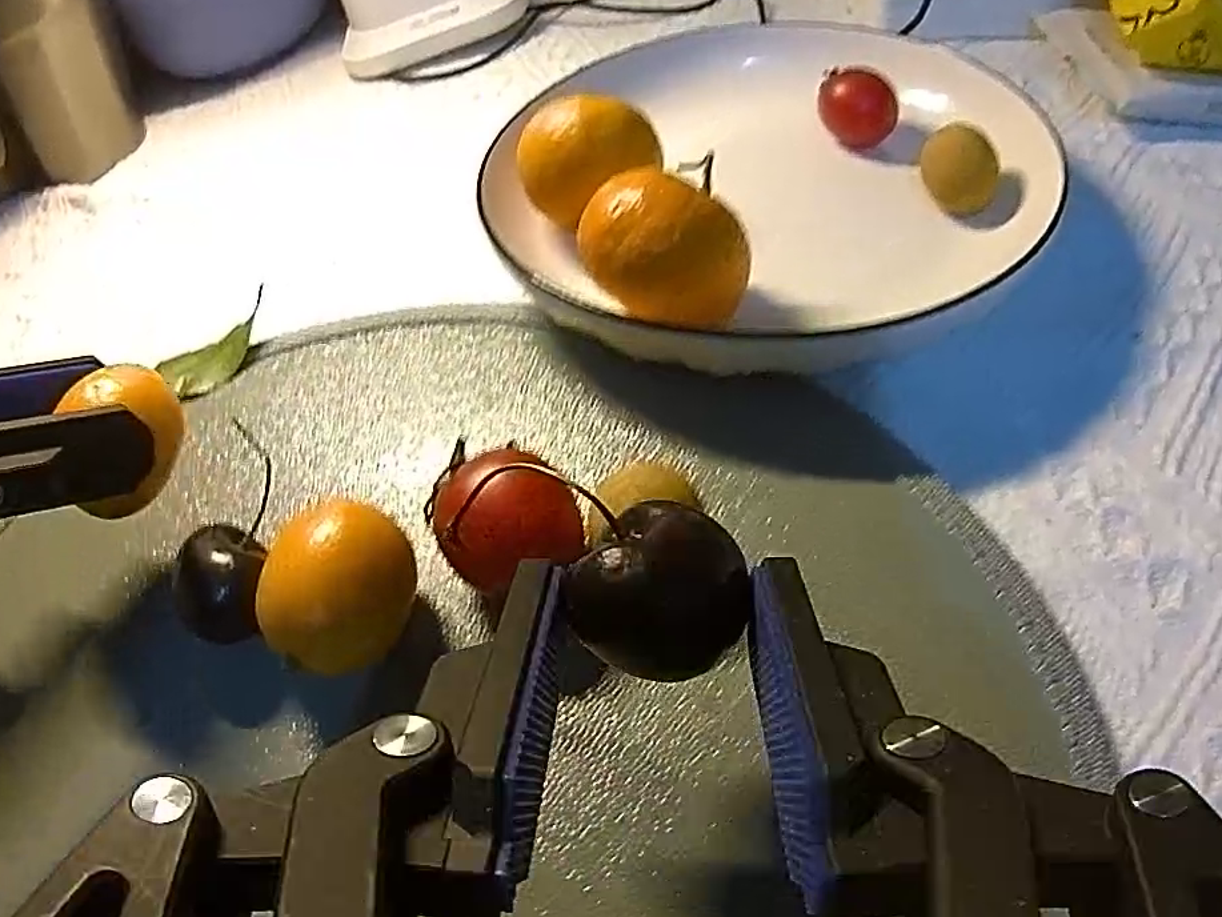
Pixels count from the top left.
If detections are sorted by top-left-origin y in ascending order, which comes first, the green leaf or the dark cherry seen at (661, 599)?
the green leaf
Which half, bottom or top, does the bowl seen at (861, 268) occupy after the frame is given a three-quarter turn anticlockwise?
bottom
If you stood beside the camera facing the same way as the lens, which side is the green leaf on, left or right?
left
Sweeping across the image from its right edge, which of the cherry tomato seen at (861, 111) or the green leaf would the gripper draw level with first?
the cherry tomato
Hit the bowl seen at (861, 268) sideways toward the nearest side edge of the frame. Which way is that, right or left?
right
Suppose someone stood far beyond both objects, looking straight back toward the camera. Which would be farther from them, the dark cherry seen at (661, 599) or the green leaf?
the dark cherry
